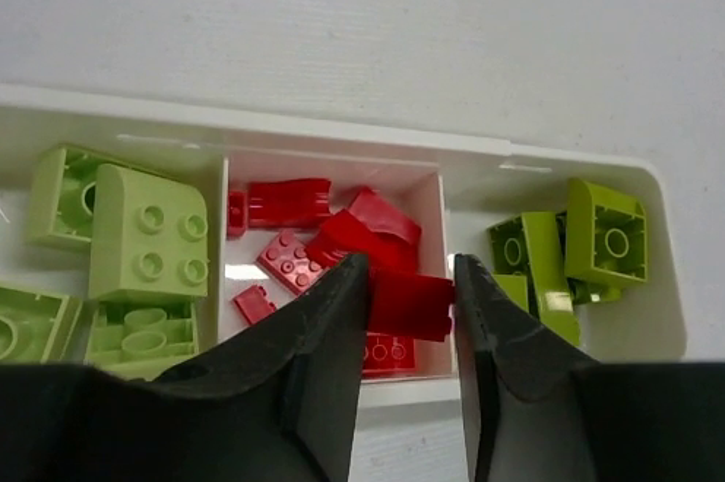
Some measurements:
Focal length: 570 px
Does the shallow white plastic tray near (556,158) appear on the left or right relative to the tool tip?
right
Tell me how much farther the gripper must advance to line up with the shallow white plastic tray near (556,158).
9.0 cm
